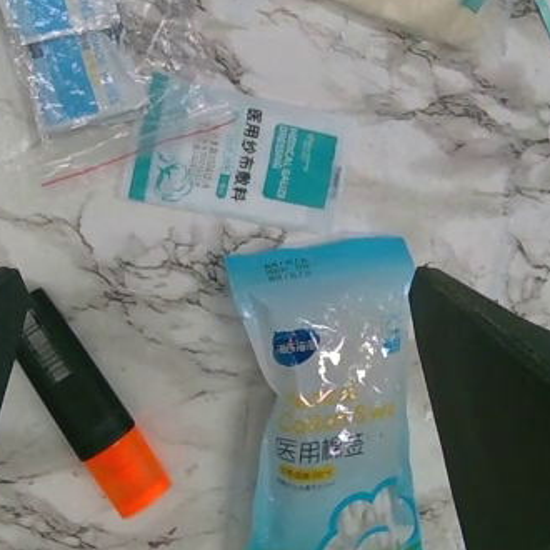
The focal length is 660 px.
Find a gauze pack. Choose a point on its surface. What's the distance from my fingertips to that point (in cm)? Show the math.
Where the fingertips would meet: at (217, 282), depth: about 14.9 cm
Gauze pack: at (265, 167), depth: about 31.0 cm
Forward = object depth - fingertip depth = 31.0 - 14.9 = 16.1 cm
Right of the fingertips: about 1.5 cm
Down from the fingertips: about -3.4 cm
Total distance = sqrt(forward^2 + right^2 + down^2) = sqrt(16.1^2 + 1.5^2 + (-3.4)^2) = 16.5 cm
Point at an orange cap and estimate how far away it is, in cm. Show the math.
Position in the image: (129, 474)
Opposite edges: (110, 446), (151, 503)
Size in pixels = sqrt((151 - 110)^2 + (503 - 446)^2) = 70 px
True size: about 3.2 cm
Depth = focal length * true size / size in pixels = 660 * 3.2 / 70 = 30.2 cm
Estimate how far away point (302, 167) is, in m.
0.31
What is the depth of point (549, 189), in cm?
35.0
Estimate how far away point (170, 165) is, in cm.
29.9
